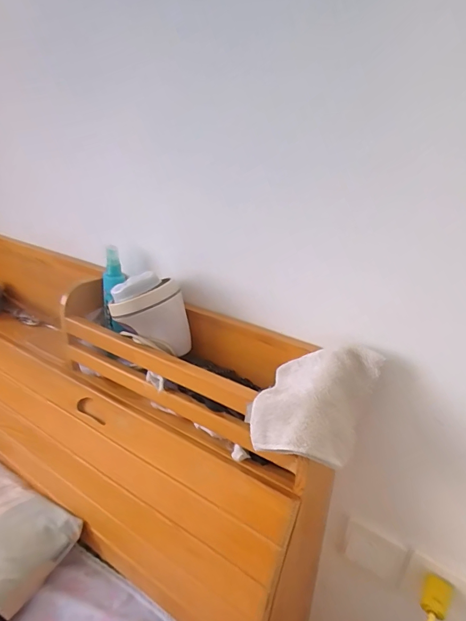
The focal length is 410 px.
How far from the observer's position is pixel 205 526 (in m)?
0.556

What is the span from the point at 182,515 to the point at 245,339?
0.888 feet

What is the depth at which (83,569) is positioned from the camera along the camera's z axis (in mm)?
720

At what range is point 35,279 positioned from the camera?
91.2cm

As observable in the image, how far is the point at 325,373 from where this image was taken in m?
0.451

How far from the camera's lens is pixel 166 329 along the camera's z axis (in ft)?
1.931

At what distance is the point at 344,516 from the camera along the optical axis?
0.581 meters

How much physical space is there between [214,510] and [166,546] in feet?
0.425

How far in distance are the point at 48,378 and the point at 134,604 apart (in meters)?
0.417

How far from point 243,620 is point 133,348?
392mm

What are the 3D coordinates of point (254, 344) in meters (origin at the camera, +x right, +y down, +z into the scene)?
(0.031, 0.049, 0.579)

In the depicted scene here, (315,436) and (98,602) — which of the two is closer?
(315,436)

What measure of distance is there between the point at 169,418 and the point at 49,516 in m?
0.325

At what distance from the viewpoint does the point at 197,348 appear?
625mm

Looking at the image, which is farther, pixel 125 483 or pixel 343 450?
pixel 125 483

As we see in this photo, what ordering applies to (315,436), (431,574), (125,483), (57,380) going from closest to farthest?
(315,436) → (431,574) → (125,483) → (57,380)

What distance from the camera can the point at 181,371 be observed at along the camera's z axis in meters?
0.560

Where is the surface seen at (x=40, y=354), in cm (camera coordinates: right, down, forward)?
(-36.1, 8.5, 77.9)

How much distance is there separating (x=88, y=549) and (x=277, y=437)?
1.762ft

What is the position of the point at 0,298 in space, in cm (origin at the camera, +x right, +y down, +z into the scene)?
(-53.2, -2.3, 96.0)

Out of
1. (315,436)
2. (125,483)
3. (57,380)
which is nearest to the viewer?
(315,436)

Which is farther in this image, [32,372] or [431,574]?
[32,372]

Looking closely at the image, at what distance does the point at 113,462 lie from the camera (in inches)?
25.59
